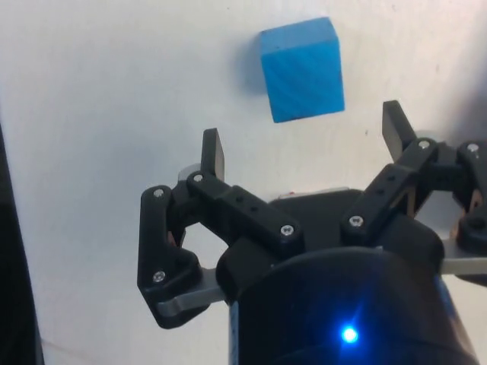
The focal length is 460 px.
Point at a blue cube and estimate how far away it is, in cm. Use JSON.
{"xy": [300, 53], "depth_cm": 28.7}
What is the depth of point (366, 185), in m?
0.407
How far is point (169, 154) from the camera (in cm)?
39.4
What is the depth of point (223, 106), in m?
0.367
